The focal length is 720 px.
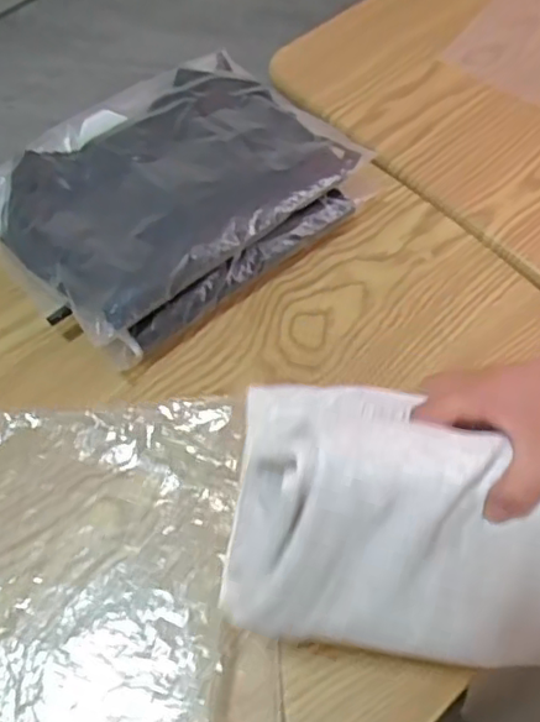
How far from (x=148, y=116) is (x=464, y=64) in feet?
1.271

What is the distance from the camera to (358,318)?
659 millimetres

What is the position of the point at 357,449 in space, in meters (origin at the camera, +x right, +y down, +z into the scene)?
(0.044, 0.044, 0.362)

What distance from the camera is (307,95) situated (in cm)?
79.8

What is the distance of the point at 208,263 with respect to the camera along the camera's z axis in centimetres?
59.7

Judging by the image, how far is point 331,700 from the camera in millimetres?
509

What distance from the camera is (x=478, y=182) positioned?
0.736 m

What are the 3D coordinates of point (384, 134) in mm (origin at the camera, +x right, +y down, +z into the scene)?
(123, -243, 776)

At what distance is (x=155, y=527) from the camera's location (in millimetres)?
560

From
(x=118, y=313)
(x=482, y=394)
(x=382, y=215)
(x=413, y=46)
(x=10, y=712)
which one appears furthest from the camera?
(x=413, y=46)

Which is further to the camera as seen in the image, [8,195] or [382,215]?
[382,215]

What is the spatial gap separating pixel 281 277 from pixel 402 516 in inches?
13.96

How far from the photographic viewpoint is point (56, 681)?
0.506 meters

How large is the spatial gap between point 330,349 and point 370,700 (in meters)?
0.284

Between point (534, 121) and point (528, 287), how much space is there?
21.1cm

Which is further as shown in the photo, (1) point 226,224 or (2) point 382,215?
(2) point 382,215

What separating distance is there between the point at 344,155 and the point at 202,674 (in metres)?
0.457

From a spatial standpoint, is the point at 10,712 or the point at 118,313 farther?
the point at 118,313

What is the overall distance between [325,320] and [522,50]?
438mm

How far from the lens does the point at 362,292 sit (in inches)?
26.33

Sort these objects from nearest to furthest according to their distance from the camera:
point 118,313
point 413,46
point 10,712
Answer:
point 10,712
point 118,313
point 413,46

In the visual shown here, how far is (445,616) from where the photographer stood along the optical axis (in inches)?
15.65

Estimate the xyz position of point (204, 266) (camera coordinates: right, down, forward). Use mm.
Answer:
(-54, -78, 596)
